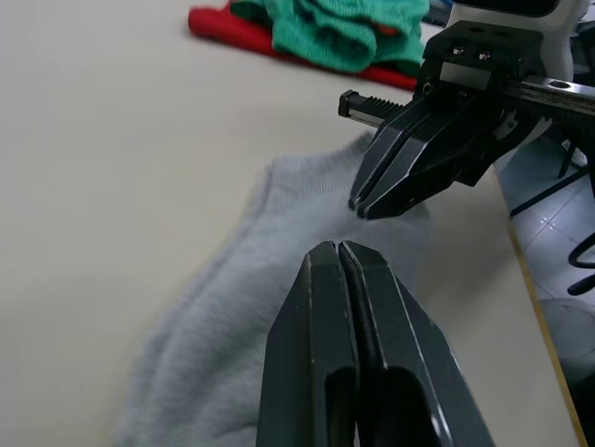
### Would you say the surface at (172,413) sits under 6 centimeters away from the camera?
No

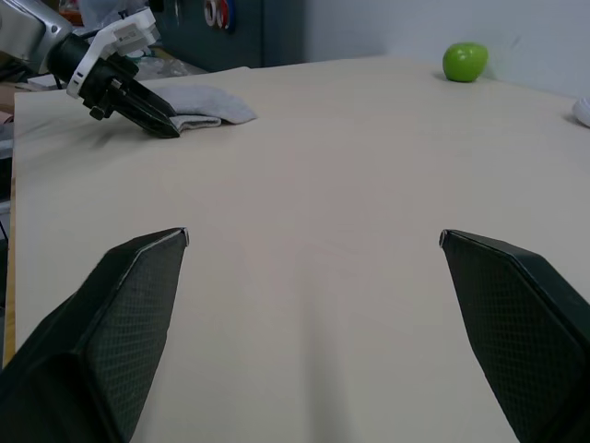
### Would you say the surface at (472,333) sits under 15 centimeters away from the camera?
Yes

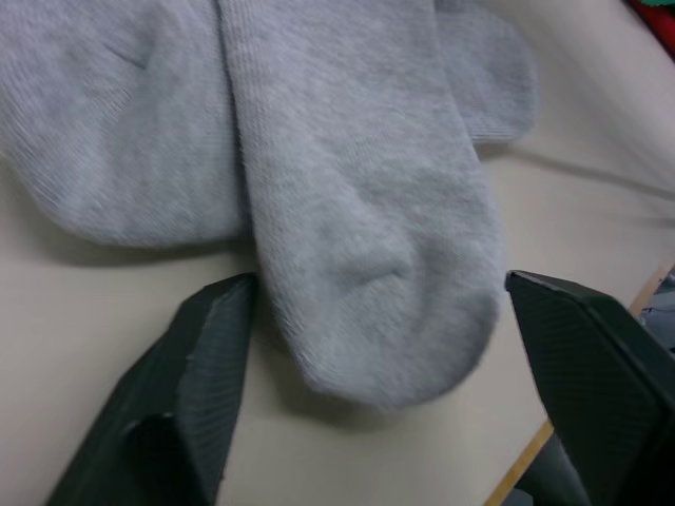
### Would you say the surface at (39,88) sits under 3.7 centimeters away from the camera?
No

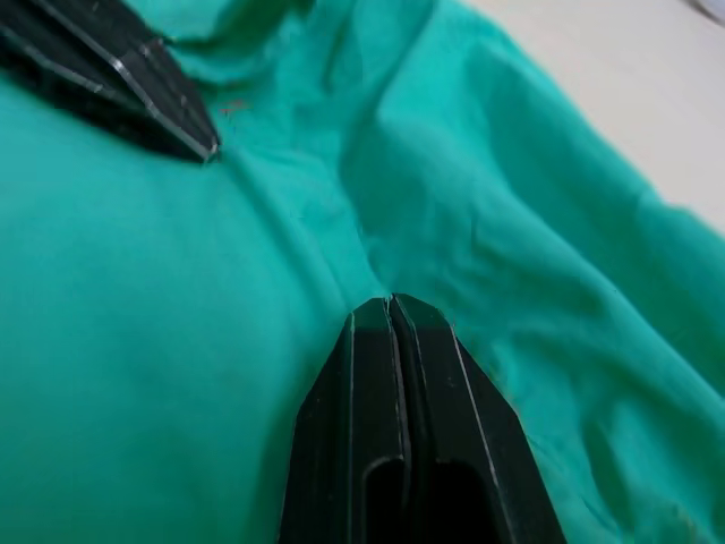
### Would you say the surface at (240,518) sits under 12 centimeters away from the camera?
Yes

